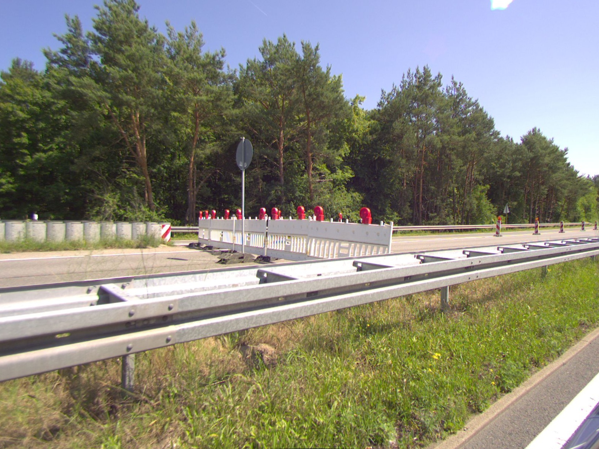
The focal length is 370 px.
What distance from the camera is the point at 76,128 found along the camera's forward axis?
2426 centimetres

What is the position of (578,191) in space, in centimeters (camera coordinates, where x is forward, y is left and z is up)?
(7350, -5692, 659)

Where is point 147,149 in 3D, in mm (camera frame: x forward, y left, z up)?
(30570, 12313, 5818)

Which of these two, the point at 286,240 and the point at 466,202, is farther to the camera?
the point at 466,202

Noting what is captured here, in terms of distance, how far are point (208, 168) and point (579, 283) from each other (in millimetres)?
30959

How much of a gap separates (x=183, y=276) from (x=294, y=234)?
2729 millimetres

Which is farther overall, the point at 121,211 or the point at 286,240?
the point at 121,211

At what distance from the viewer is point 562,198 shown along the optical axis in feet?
224

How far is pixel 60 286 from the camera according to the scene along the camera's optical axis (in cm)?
578

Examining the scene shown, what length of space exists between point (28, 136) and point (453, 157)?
3829 centimetres

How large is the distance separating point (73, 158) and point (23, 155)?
3.50 metres

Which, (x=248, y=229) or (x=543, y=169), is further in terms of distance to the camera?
(x=543, y=169)

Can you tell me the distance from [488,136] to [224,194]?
1183 inches

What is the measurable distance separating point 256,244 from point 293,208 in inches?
783

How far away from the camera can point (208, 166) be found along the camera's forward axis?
34.4 meters

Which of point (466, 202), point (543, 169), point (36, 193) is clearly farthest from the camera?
point (543, 169)

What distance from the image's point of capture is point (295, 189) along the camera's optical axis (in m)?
30.1

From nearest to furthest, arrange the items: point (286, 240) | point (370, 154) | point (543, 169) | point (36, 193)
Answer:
point (286, 240), point (36, 193), point (370, 154), point (543, 169)

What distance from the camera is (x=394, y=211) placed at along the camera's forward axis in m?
39.6

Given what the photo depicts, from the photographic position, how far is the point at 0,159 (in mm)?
28713

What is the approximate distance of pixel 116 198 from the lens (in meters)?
24.6

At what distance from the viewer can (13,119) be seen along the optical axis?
27782 mm

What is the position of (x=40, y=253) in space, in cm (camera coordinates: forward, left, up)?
(1097, 741, -80)
